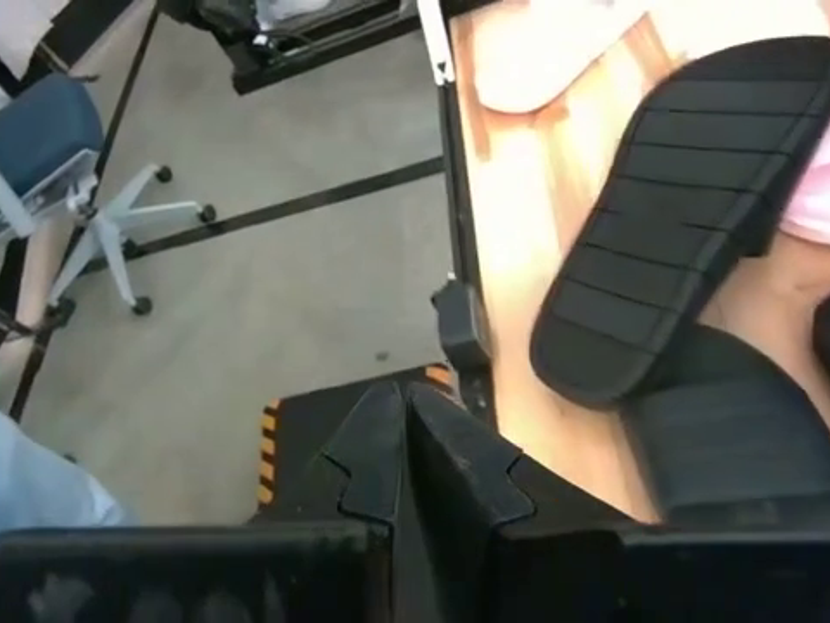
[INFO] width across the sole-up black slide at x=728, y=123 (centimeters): 10
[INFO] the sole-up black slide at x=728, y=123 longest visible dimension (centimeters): 25
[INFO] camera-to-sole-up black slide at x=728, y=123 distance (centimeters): 33
